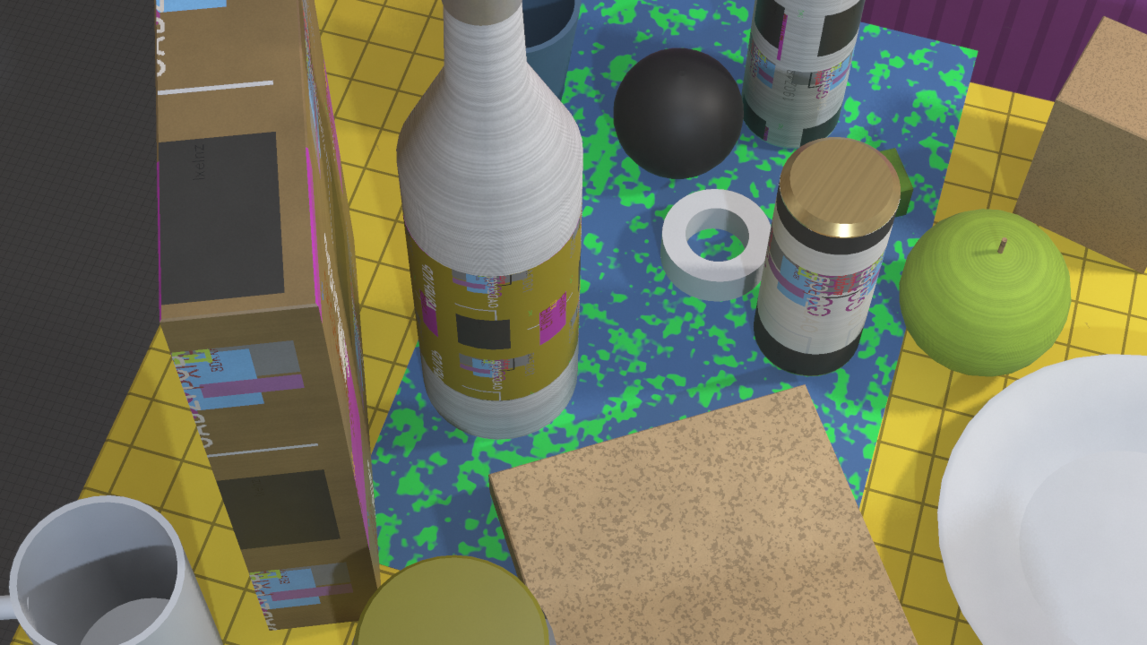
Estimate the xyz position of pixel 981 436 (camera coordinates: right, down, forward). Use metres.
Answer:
(0.192, 0.054, 0.892)

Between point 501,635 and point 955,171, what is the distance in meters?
0.393

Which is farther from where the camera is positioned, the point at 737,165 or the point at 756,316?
the point at 737,165

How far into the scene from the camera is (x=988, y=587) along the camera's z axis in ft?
2.827

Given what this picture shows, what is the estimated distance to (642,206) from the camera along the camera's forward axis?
98.1 cm

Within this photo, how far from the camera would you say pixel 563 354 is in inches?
34.31

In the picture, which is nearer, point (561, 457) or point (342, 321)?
point (342, 321)

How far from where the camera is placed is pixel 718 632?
2.763 ft

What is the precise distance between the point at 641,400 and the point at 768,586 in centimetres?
12.0

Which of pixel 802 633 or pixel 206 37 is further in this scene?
pixel 802 633

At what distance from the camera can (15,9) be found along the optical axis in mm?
2078

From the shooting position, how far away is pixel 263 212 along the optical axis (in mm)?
642

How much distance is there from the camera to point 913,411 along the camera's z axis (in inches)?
36.33

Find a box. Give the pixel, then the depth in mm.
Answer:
[266,296], 625 mm

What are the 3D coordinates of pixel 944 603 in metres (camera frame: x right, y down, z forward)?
(0.171, 0.129, 0.873)

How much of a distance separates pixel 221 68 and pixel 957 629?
42.5 centimetres

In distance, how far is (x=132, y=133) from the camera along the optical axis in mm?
1996

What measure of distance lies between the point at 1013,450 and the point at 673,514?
167 millimetres
